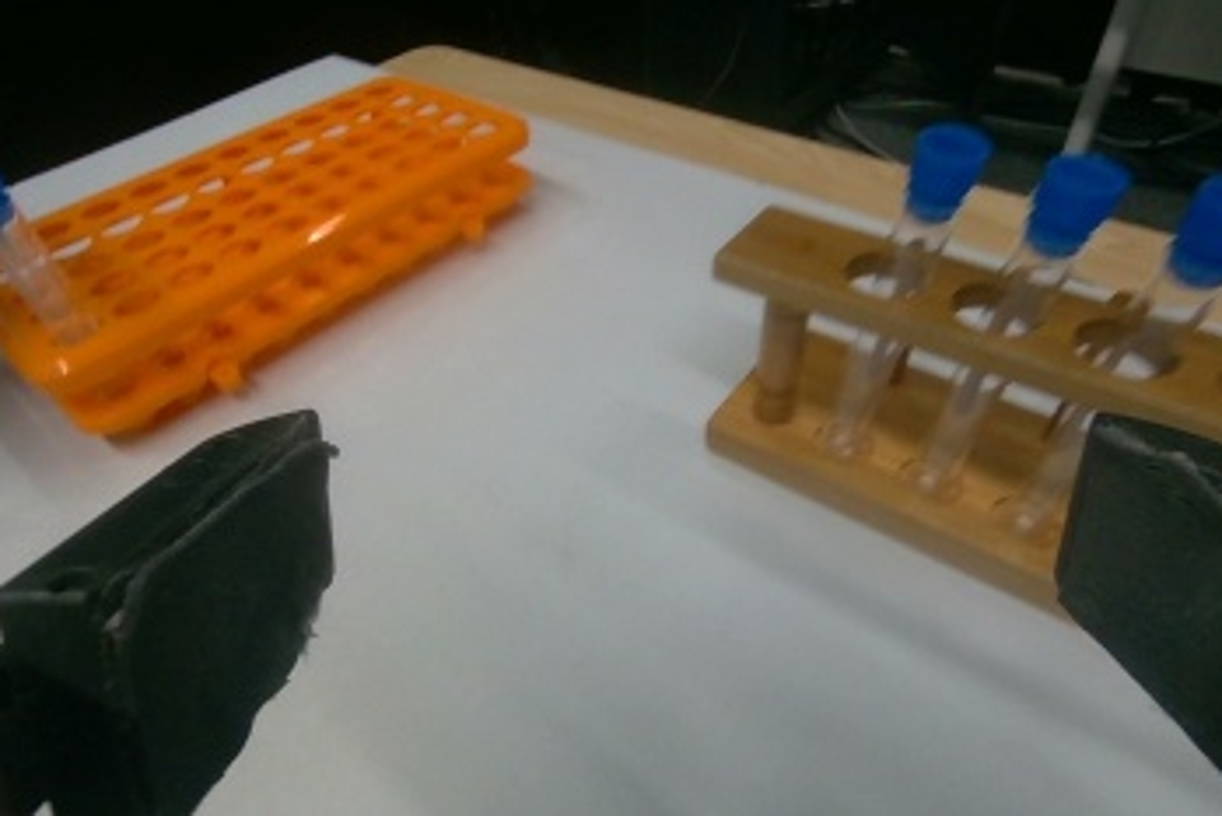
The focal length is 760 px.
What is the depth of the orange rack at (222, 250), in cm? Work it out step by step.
Physical size ≈ 23.3 cm
Edge pixels: (8, 358), (522, 143)
Size in pixels = sqrt((522 - 8)^2 + (358 - 143)^2) = 557 px
Distance = focal length * physical size / size in pixels = 760 * 23.3 / 557 = 31.8 cm
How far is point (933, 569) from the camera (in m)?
0.238
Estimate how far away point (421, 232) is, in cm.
36.7
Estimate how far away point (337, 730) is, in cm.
21.4
